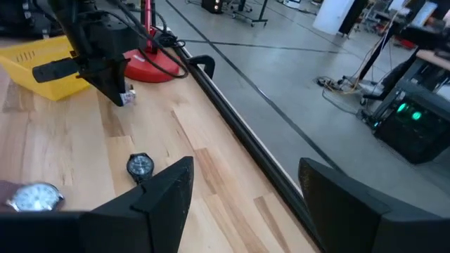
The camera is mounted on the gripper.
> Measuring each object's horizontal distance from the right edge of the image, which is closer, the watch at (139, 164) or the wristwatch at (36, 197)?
The watch.
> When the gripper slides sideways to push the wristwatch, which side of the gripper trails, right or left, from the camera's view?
Right.
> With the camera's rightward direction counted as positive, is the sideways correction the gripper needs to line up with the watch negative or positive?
Negative.
